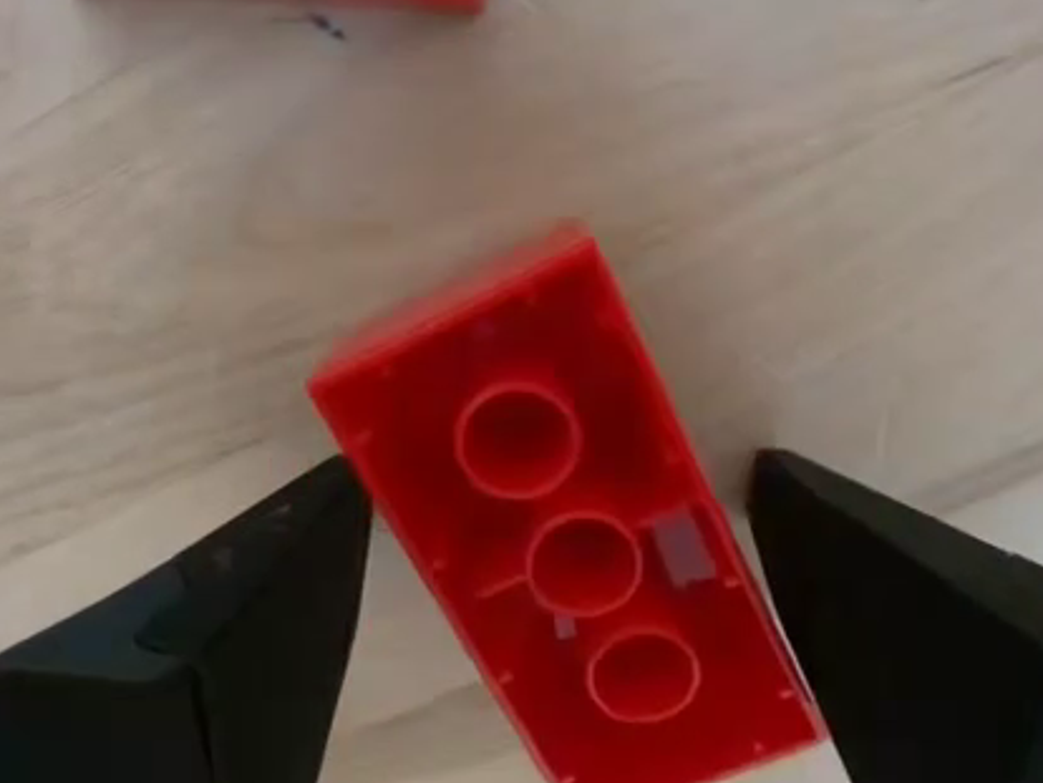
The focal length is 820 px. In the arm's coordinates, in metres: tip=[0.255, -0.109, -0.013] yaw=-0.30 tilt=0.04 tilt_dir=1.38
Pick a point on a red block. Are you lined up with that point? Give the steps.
Red block: pixel (492, 401)
Where the gripper would land: (555, 497)
Offset right in the picture ≈ -0.009 m
Offset up in the picture ≈ 0.018 m
Picture right, in the arm's axes = (cos(yaw), sin(yaw)) = (cos(-0.30), sin(-0.30)) = (0.955, -0.296)
Picture up, in the arm's axes = (-sin(yaw), cos(yaw)) = (0.296, 0.955)
Move = offset right × picture right + offset up × picture up = -0.009 × (0.955, -0.296) + 0.018 × (0.296, 0.955) = (-0.003, 0.020) m
Goal = tip + move = (0.255, -0.109) + (-0.003, 0.020) = (0.252, -0.089) m
Distance to move = √((-0.003)² + 0.020²) = 0.02022 m
Lined up (within 0.02 m)? 0.02022 ≥ 0.02, so no
